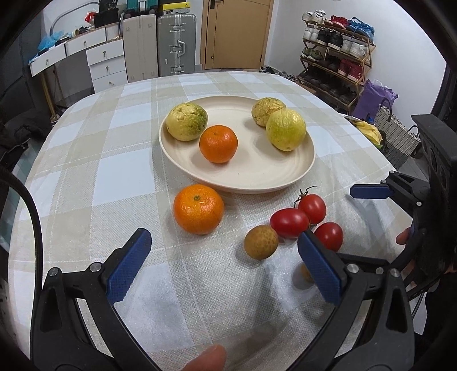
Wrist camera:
Grasp planning: width of the orange at pixel (197, 206)?
A: 0.9 inches
B: 2.6 inches
C: 1.5 inches
C
how far away is the cream plate at pixel (259, 168) from the camera in this shot
A: 7.8 inches
B: 11.2 inches
A
